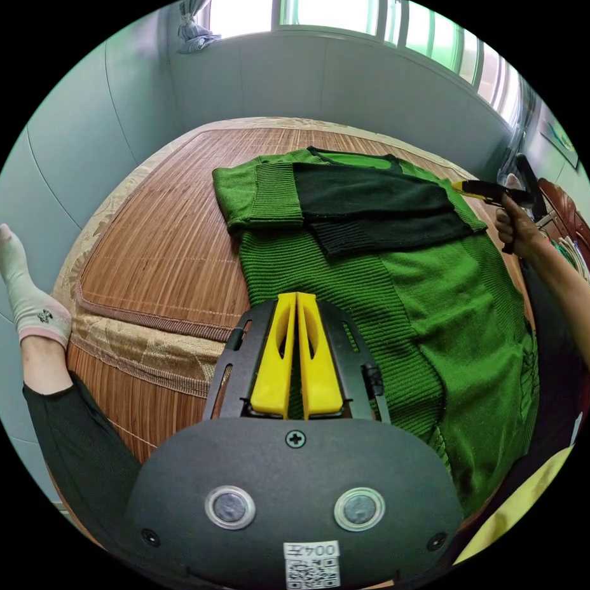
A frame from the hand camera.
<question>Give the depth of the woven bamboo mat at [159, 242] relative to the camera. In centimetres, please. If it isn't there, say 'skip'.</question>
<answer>21.4 cm</answer>
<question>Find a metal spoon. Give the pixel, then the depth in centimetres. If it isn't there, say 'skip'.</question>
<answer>skip</answer>
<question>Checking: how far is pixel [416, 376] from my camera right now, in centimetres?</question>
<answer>14.0 cm</answer>
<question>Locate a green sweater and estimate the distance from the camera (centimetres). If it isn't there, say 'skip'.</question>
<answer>[433, 319], 17.1 cm</answer>
